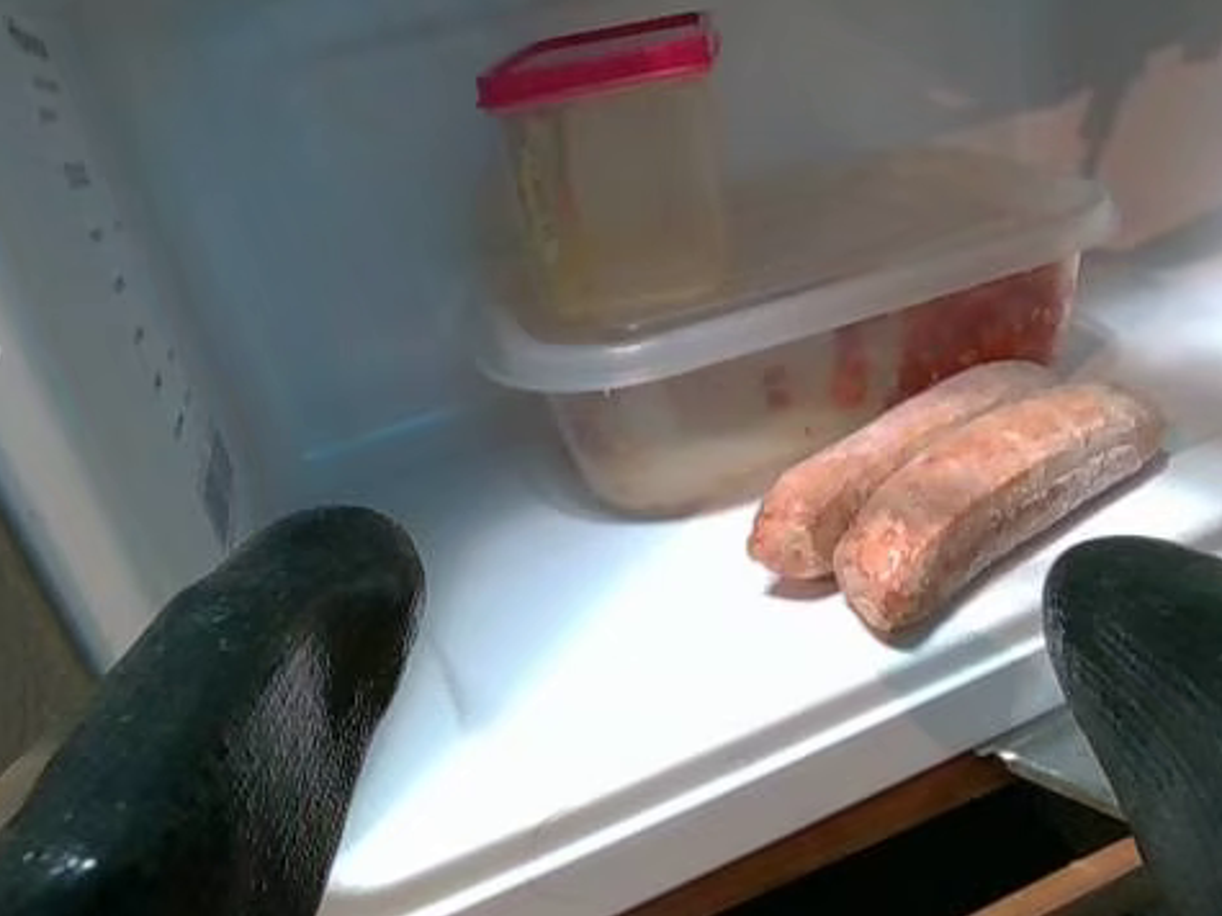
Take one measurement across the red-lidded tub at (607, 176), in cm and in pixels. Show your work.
True size: about 5.4 cm
Edge pixels: (521, 194), (720, 154)
Size in the image = sqrt((720 - 521)^2 + (194 - 154)^2) = 203 px
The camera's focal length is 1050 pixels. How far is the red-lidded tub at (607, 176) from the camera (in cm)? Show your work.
Depth = focal length * true size / size in the image = 1050 * 5.4 / 203 = 27.9 cm
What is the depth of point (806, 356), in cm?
28.3
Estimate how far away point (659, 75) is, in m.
0.26
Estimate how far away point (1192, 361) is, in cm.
32.2
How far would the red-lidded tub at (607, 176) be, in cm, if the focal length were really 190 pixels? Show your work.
Depth = focal length * true size / size in the image = 190 * 5.4 / 203 = 5.1 cm
